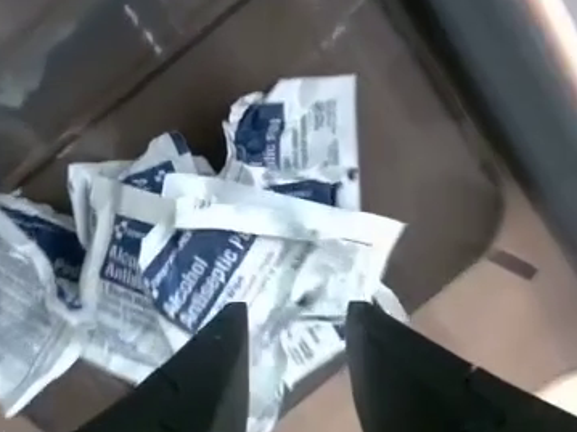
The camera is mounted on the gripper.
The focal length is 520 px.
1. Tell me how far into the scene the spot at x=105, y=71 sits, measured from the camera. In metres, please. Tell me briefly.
Somewhere near 0.149 metres.
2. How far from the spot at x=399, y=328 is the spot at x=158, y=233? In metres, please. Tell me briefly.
Roughly 0.070 metres.
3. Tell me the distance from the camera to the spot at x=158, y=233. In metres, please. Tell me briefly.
0.134 metres, roughly.
